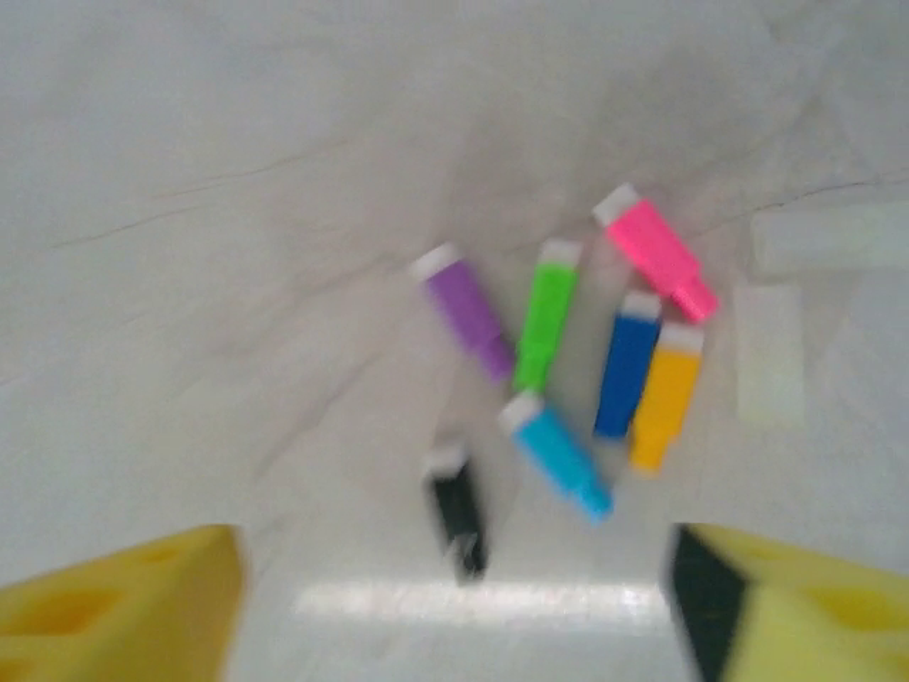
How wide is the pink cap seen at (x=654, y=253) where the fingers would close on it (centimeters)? 1.4 cm
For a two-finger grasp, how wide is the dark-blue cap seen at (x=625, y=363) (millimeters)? 11 mm
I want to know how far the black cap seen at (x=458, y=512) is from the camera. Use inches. 6.6 in
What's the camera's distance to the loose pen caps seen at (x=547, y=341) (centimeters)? 15.5 cm
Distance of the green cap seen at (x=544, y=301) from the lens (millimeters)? 154 mm
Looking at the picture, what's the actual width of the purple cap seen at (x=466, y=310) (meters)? 0.014 m
